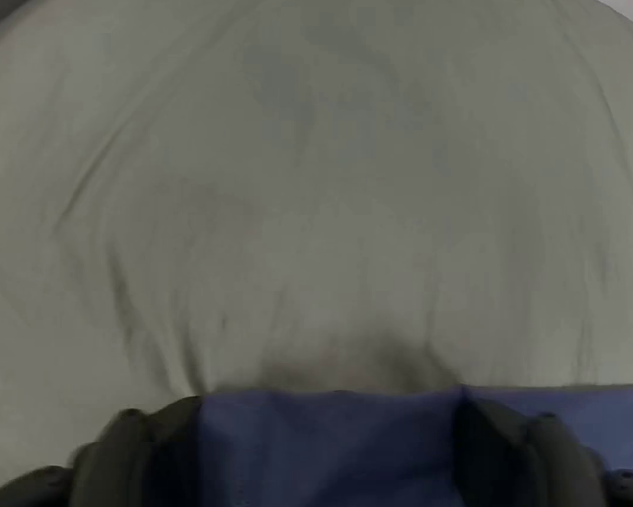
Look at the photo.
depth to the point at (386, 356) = 3.8 inches
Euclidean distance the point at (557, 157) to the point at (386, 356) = 5.4 inches
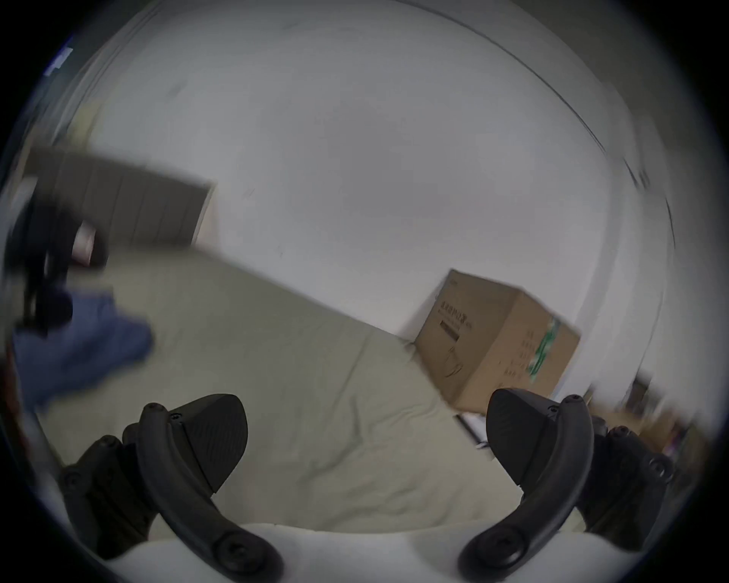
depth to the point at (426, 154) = 40.6 inches
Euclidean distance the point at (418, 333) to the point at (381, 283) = 15.1 inches
